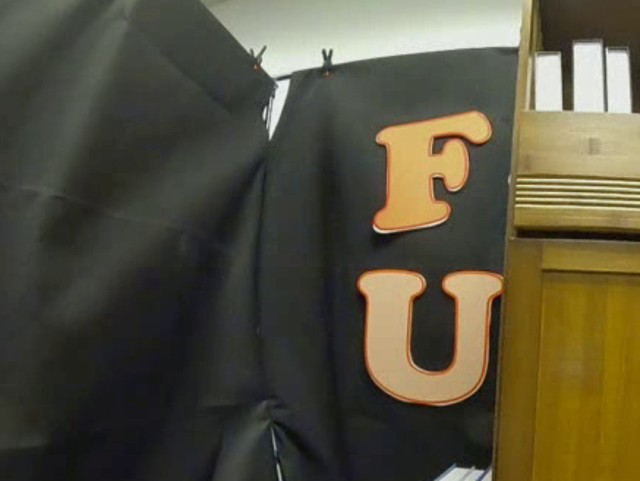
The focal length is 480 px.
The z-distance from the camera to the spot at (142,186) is 0.814 meters.
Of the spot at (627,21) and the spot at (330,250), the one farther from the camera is the spot at (330,250).
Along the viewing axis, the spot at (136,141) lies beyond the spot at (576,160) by 0.402 meters.
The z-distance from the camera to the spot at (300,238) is 1.147 meters.
